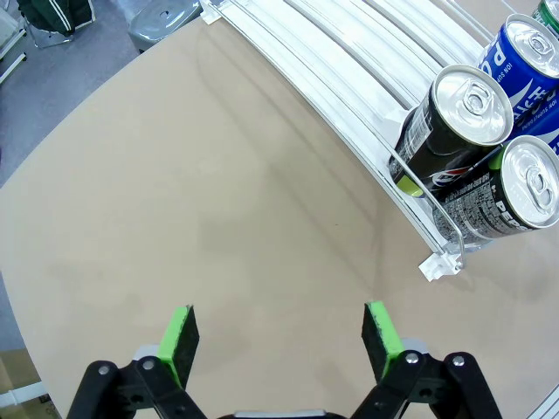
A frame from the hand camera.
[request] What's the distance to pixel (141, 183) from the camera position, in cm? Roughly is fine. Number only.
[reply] 29
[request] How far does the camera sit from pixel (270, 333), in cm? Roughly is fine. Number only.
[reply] 25
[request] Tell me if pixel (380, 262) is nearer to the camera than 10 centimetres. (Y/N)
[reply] N
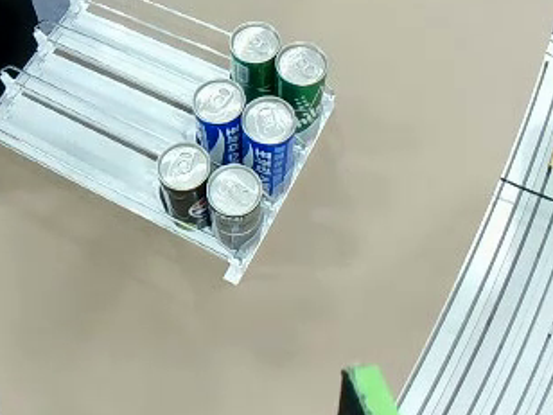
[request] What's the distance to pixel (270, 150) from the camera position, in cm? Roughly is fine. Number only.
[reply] 61
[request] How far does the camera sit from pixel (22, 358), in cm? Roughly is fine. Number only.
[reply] 65
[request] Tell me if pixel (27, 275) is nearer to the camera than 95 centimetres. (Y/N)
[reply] Y
